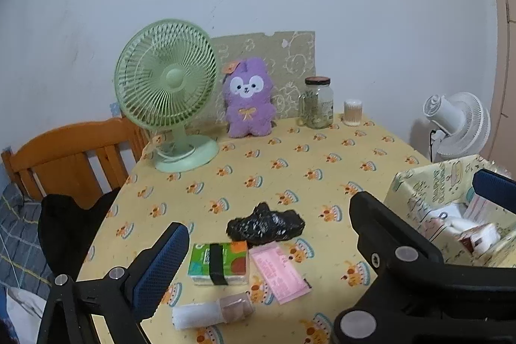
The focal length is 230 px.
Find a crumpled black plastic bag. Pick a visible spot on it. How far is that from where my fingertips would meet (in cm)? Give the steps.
Where the fingertips would meet: at (282, 219), depth ~ 13.1 cm
Crumpled black plastic bag: at (266, 226), depth ~ 28.8 cm
Ahead = object depth - fingertip depth = 28.8 - 13.1 = 15.7 cm
Right of the fingertips ~ -2.1 cm
Down from the fingertips ~ 5.3 cm
Straight-line distance = sqrt(ahead**2 + right**2 + down**2) = sqrt(15.7**2 + (-2.1)**2 + 5.3**2) = 16.7 cm
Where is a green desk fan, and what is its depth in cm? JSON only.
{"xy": [168, 84], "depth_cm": 35.4}
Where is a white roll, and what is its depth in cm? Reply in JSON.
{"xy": [213, 311], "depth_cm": 19.5}
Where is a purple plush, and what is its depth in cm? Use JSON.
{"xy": [248, 97], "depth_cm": 58.0}
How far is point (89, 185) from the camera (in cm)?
65.6
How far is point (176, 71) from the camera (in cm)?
35.2
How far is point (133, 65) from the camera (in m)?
0.31
